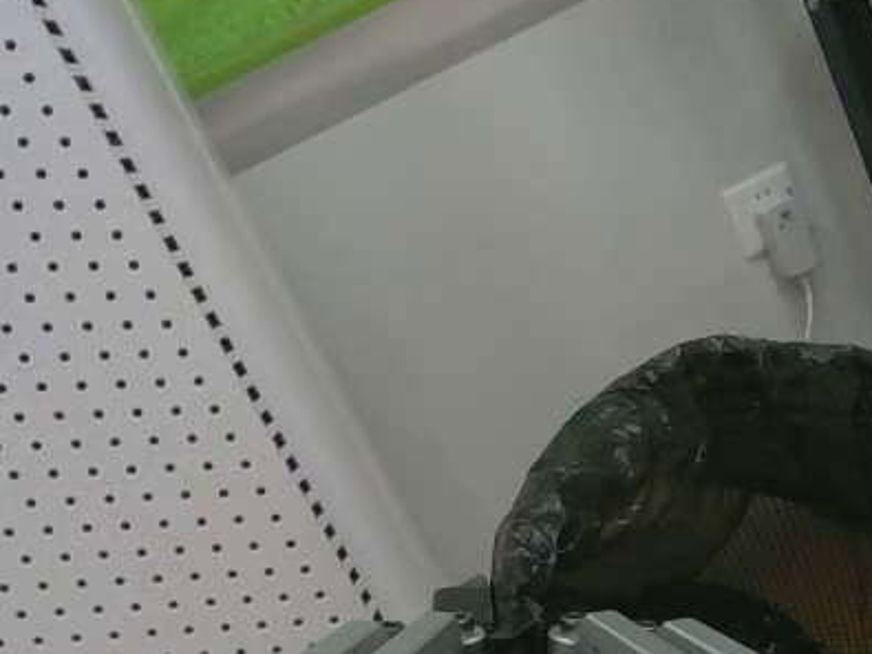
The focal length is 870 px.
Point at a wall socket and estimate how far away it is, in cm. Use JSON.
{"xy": [756, 197], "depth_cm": 98.8}
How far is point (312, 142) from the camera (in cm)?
92.8
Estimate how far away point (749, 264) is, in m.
1.01
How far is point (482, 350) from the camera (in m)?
0.99
